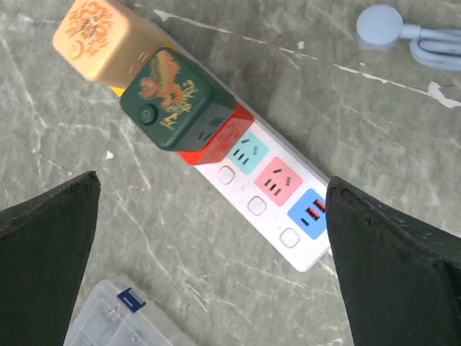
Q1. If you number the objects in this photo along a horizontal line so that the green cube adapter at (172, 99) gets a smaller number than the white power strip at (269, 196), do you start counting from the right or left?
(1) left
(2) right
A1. 1

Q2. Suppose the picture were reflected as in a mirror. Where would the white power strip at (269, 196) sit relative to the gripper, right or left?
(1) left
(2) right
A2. 1

